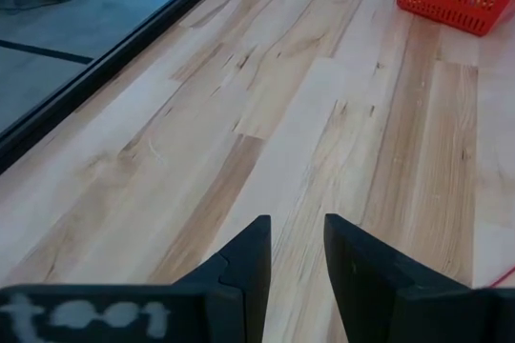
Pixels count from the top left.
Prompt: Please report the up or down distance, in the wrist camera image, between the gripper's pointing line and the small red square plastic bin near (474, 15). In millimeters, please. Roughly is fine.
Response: Should be 109 mm up.

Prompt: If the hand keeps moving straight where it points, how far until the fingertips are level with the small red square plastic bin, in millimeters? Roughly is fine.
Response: 304 mm along the approach axis.

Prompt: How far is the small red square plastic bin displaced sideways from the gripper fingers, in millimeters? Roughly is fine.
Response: Roughly 225 mm to the right.

